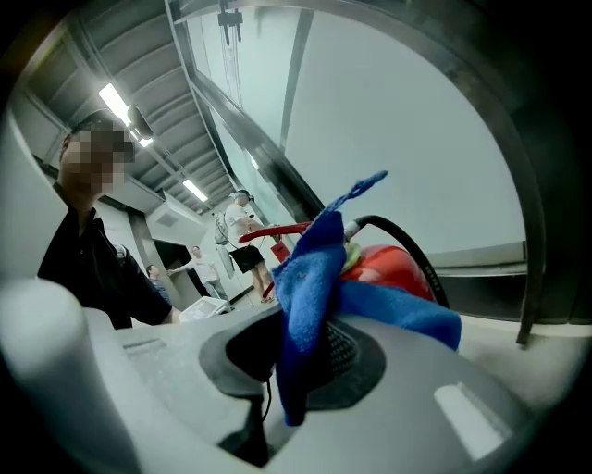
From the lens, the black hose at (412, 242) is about 0.138 m away.
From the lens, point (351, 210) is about 0.487 m away.
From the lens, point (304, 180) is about 0.631 m away.
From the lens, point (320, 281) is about 0.097 m away.
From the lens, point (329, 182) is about 0.491 m away.
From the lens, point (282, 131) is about 0.514 m away.
